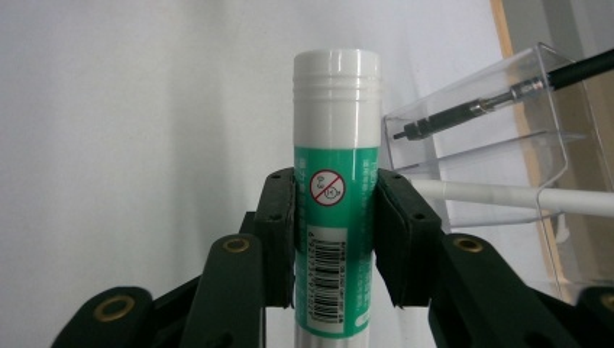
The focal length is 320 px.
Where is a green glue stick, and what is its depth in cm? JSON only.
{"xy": [338, 76], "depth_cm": 7.7}
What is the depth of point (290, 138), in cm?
18.2
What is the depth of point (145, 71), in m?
0.14
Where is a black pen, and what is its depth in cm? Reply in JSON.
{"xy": [581, 70], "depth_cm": 17.2}
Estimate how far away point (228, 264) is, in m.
0.06
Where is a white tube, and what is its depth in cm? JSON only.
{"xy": [565, 200], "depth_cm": 16.1}
